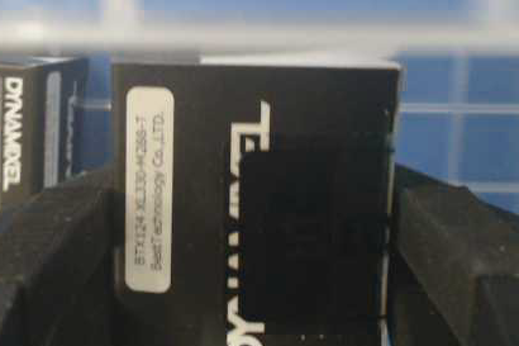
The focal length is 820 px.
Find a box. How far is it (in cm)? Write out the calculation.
Pixel: (189, 140)
Opposite edges: (118, 228), (389, 228)
Span in pixels = 389 - 118 = 271 px
Actual span: about 4.5 cm
Depth = focal length * actual span / span in pixels = 820 * 4.5 / 271 = 13.6 cm
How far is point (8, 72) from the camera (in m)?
0.18
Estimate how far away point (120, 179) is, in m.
0.14
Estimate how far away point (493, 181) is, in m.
0.24
